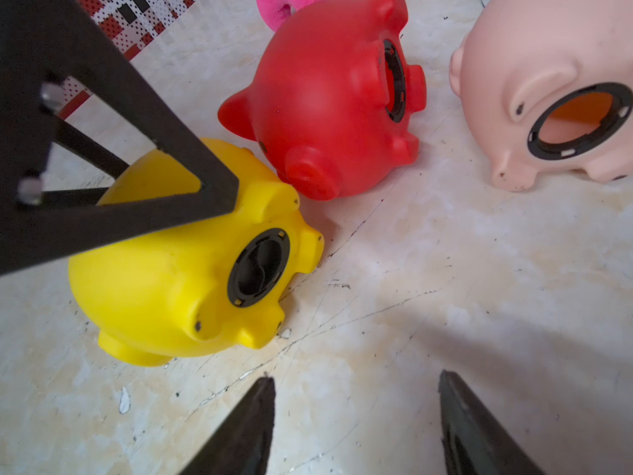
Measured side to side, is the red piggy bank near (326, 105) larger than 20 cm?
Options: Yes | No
No

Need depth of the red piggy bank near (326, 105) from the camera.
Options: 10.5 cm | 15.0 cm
15.0 cm

